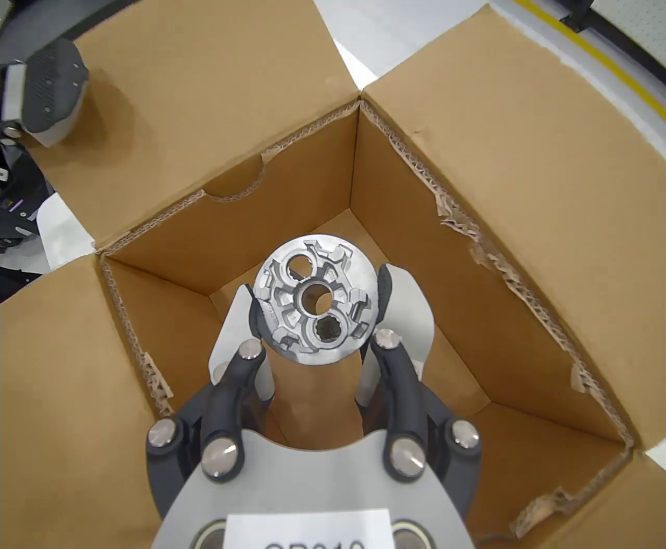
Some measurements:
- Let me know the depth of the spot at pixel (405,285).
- 10.0 cm.
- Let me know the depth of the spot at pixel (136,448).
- 13.7 cm.
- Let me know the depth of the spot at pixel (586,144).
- 15.9 cm.
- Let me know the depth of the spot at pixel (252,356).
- 8.3 cm.
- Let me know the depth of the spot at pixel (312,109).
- 19.0 cm.
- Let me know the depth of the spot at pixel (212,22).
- 16.2 cm.
